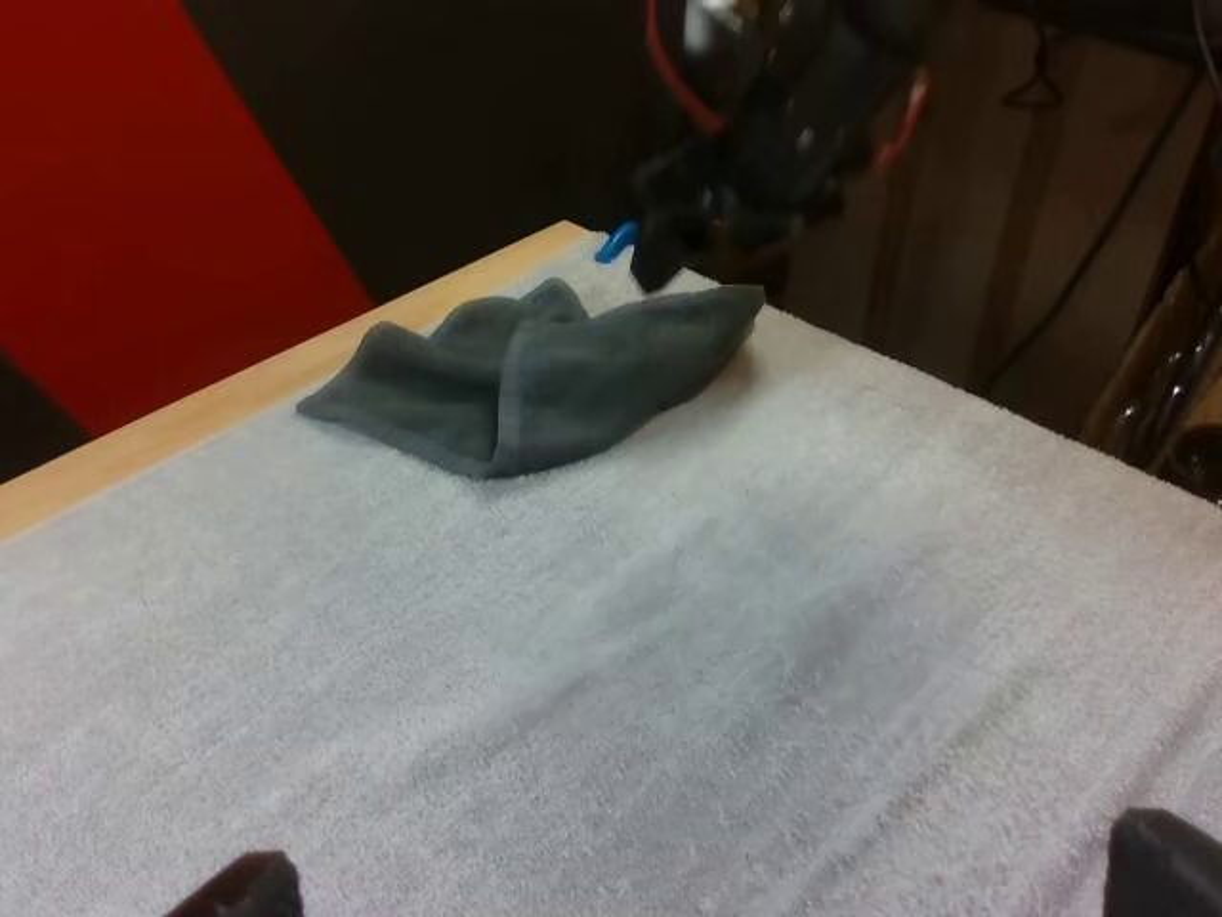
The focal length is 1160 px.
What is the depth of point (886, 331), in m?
1.104
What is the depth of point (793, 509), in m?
0.570
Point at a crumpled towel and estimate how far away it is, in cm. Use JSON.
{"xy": [537, 373], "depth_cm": 57.5}
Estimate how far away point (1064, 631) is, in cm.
51.6
